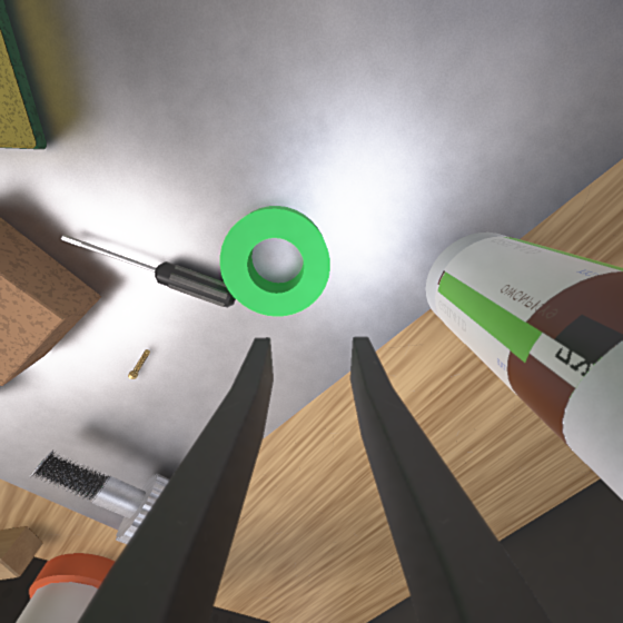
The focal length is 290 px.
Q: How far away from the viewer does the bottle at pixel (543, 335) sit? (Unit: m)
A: That's 0.10 m.
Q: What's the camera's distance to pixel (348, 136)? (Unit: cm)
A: 15 cm.
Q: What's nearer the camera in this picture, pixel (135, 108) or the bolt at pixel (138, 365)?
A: Pixel (135, 108) is closest.
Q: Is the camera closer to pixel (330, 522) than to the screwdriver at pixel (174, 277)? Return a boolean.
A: False
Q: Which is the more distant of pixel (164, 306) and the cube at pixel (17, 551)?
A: Farther: the cube at pixel (17, 551)
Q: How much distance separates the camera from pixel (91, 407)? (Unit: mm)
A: That's 223 mm.
